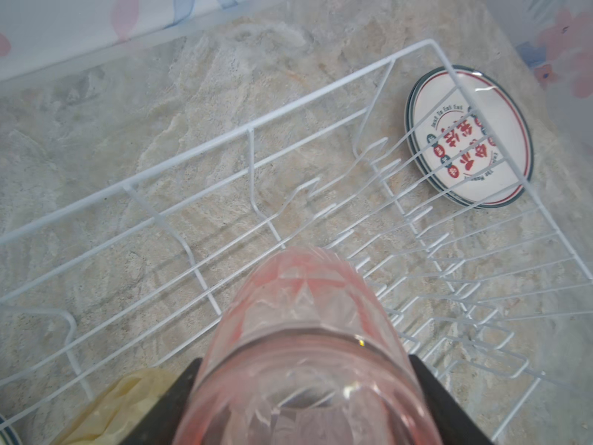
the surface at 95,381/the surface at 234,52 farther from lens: The surface at 234,52.
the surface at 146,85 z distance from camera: 11.3 inches.
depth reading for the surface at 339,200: 12.0 inches.
